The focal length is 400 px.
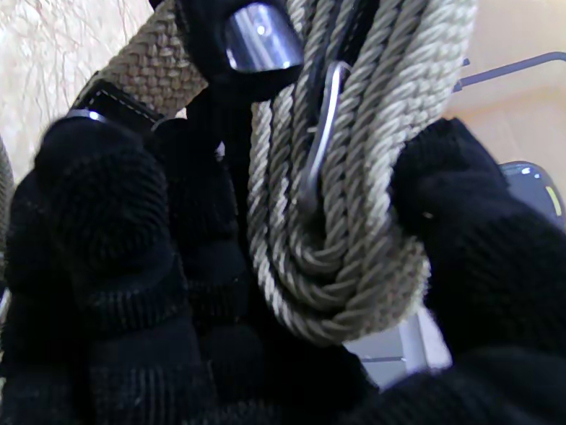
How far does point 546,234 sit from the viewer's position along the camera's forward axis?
0.066 meters

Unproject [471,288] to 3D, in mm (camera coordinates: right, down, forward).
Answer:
(29, 12, 67)

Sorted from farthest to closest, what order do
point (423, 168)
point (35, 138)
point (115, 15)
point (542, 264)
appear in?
point (115, 15)
point (35, 138)
point (423, 168)
point (542, 264)

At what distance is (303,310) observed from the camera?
0.093 m

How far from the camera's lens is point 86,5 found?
0.379 m

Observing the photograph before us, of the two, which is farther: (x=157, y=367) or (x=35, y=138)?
(x=35, y=138)

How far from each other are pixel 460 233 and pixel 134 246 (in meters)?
0.055

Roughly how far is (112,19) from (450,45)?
448mm

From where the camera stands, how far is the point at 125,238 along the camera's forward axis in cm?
6.1

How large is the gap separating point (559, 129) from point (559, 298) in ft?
1.382

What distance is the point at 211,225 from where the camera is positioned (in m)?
0.091

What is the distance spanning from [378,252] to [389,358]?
1.066ft

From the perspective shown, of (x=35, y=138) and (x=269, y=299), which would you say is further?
(x=35, y=138)

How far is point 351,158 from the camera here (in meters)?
0.090

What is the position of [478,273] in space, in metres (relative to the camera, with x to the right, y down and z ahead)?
(0.030, 0.010, 0.067)

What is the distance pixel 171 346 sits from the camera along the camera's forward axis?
68mm

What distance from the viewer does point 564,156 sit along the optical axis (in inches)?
15.48

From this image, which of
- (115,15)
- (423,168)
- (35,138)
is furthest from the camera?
(115,15)

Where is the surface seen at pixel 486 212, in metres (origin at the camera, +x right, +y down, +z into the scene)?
(0.034, 0.000, 0.072)

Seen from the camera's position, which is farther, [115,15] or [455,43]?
[115,15]

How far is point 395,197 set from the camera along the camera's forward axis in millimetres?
86

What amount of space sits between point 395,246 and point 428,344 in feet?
1.053
